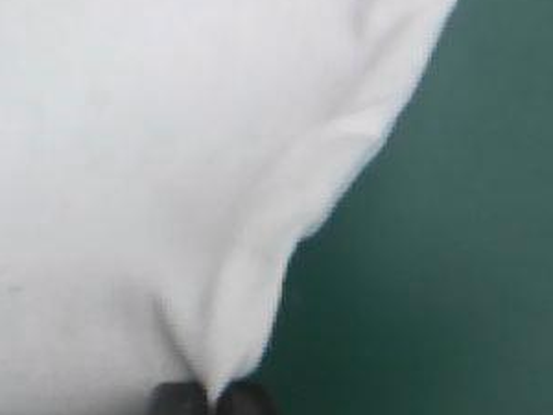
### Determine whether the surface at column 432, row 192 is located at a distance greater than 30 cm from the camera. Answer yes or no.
no

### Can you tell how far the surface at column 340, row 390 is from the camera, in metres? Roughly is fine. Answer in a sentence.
In camera coordinates, the surface at column 340, row 390 has a depth of 0.20 m.

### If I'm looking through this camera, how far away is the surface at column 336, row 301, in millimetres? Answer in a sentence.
Looking through the camera, the surface at column 336, row 301 is about 195 mm away.

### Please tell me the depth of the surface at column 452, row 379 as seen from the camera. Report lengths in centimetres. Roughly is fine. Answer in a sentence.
Along the camera's viewing axis, the surface at column 452, row 379 is 19 cm out.

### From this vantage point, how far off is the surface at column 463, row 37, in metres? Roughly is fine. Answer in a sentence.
The z-distance from the camera to the surface at column 463, row 37 is 0.19 m.

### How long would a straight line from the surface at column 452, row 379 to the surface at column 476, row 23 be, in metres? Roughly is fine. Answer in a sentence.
The surface at column 476, row 23 lies at a distance from the surface at column 452, row 379 of about 0.07 m.

